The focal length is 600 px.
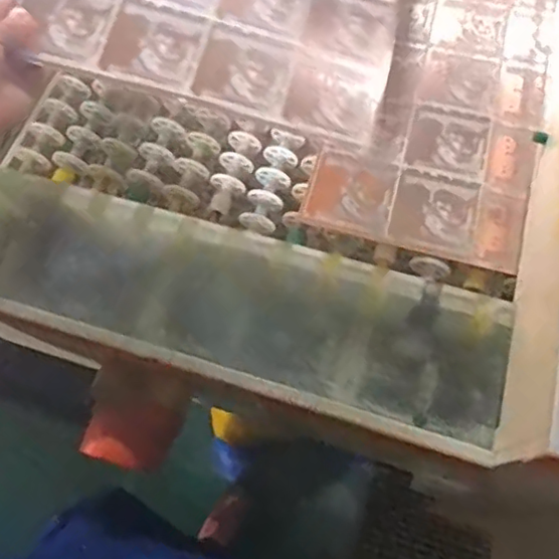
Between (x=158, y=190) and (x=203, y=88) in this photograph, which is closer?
(x=203, y=88)

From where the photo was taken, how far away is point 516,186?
603mm

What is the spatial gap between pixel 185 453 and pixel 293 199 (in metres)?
0.689

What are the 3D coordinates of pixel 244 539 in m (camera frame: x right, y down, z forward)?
(-0.070, 0.519, 1.328)

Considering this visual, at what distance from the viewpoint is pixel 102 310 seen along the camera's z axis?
54.5 cm

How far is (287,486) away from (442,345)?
0.864 meters

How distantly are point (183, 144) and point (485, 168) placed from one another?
0.324 metres

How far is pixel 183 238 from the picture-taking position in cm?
55.0

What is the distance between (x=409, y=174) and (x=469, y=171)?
6.1 cm

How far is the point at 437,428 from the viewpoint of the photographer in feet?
1.643

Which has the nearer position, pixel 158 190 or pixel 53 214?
pixel 53 214

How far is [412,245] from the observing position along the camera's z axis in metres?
0.592

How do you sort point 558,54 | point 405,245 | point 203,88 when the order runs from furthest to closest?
point 558,54 → point 405,245 → point 203,88

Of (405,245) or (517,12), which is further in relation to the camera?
(517,12)

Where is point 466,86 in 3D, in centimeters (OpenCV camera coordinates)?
(20.8, -21.5, 64.6)

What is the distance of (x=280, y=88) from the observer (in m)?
0.532

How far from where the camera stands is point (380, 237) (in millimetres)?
592

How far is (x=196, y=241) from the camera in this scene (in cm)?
54.7

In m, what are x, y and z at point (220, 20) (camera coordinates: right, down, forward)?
(-0.055, -0.242, 0.533)

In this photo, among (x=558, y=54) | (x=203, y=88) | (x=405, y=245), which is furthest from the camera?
(x=558, y=54)

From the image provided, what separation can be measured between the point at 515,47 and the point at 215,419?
70.0 centimetres

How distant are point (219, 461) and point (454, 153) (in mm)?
822

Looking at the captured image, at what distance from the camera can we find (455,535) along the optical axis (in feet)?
4.100
